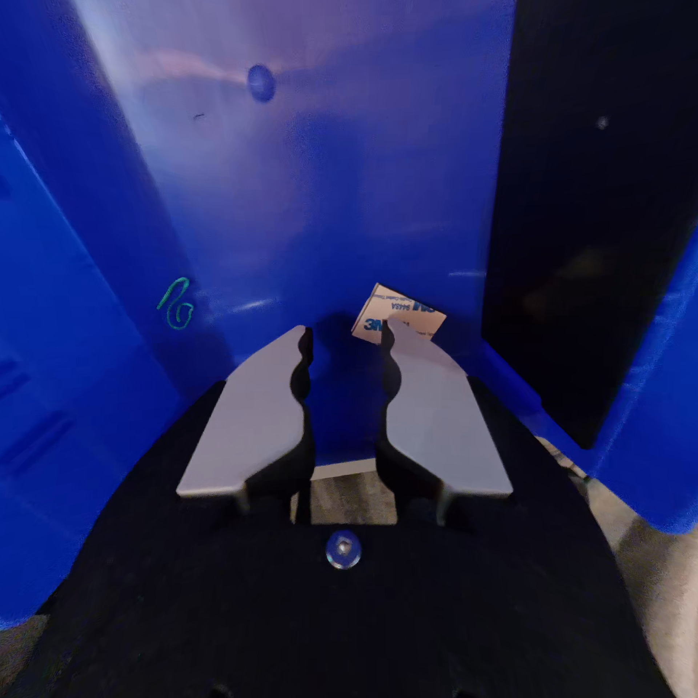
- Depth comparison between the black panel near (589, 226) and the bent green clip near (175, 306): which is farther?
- the bent green clip
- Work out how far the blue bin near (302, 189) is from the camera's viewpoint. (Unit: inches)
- about 4.8 in
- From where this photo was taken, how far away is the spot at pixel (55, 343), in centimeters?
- about 11.2 cm
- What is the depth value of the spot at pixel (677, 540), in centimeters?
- about 25.8 cm
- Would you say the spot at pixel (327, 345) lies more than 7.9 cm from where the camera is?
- yes
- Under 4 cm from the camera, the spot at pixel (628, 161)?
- no
